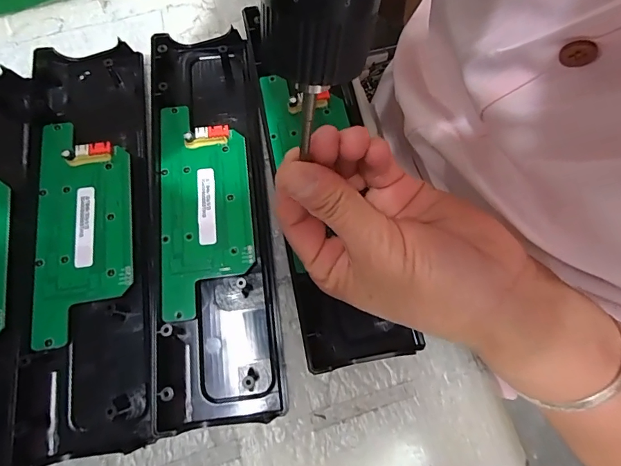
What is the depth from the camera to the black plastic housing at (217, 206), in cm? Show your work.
Edge pixels: (217, 36), (223, 425)
True size parallel to the image plane ≈ 24.3 cm
Size in pixels = √((223 - 217)² + (425 - 36)²) = 389 px
Focal length ≈ 410 px
Depth = focal length × true size / size in pixels = 410 × 24.3 / 389 = 25.6 cm
